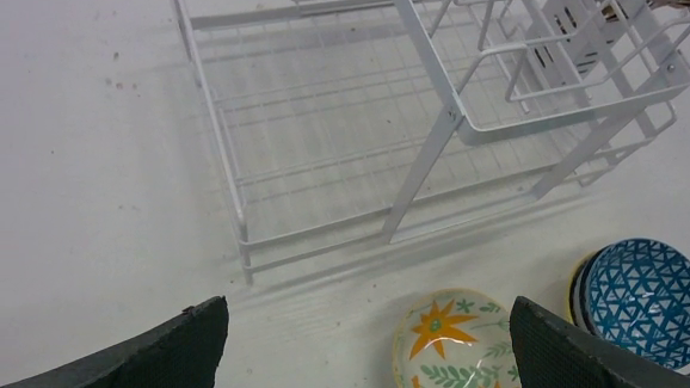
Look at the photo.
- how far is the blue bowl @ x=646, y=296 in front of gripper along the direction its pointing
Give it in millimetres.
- 186 millimetres forward.
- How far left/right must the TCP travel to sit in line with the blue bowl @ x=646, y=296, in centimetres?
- 26.0 centimetres to the right, roughly.
